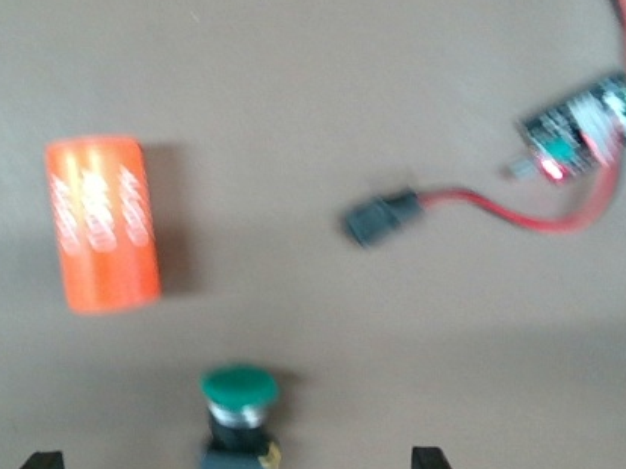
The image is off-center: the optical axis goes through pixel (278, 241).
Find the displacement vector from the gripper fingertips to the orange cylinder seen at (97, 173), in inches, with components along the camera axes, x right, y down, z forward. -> -2.9, -3.7, 4.4
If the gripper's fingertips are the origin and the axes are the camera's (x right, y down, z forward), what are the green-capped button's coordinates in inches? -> -0.5, 0.4, 5.2
